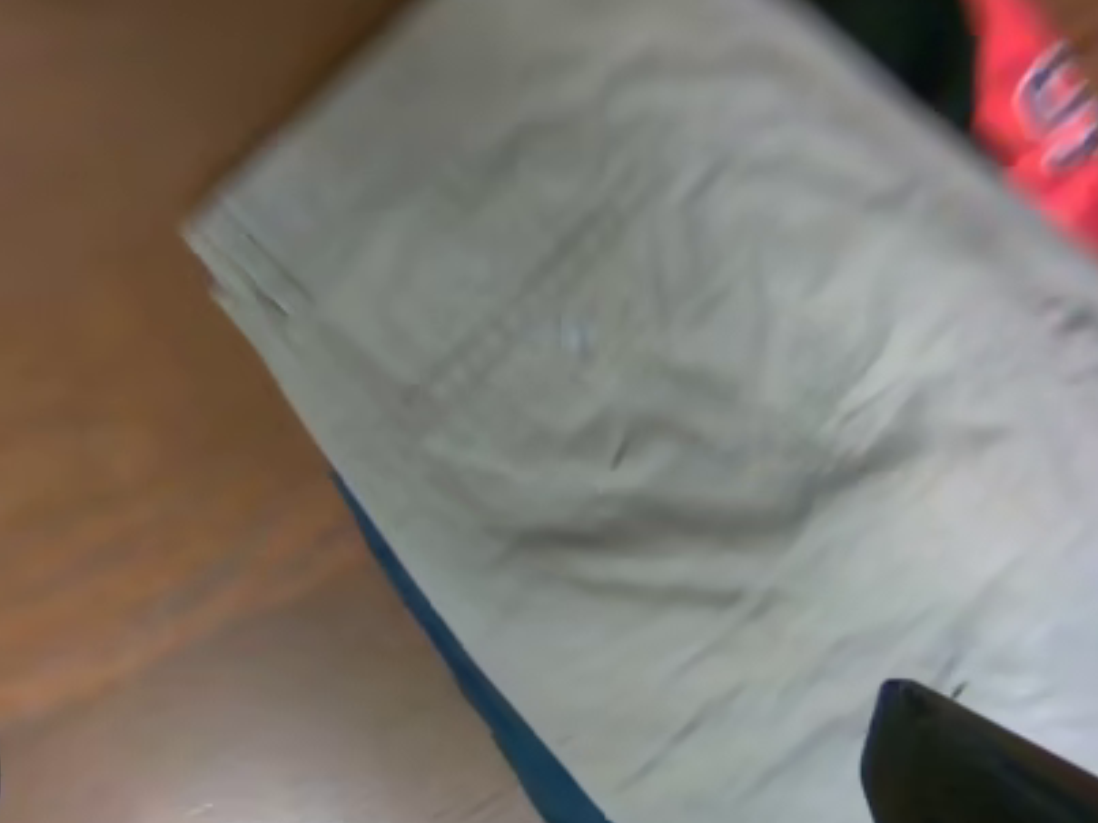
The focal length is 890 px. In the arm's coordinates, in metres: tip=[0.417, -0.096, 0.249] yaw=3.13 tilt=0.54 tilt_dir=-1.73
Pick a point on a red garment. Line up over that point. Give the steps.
Red garment: at (1039, 110)
Going straight down, the gripper lands at: (367, 588)
Gap right in the image ≈ 0.293 m
Gap up in the image ≈ 0.208 m
Image right, in the arm's axes = (cos(yaw), sin(yaw)) = (cos(3.13), sin(3.13)) = (-1.000, 0.012)
Image up, in the arm's axes = (-sin(yaw), cos(yaw)) = (-0.012, -1.000)
Move = gap right × image right + gap up × image up = 0.293 × (-1.000, 0.012) + 0.208 × (-0.012, -1.000) = (-0.295, -0.204) m
Goal = tip + move = (0.417, -0.096) + (-0.295, -0.204) = (0.122, -0.300) m
Distance to move = √((-0.295)² + (-0.204)²) = 0.359 m
Lined up to begin with (within 0.02 m)? 0.359 ≥ 0.02, so no
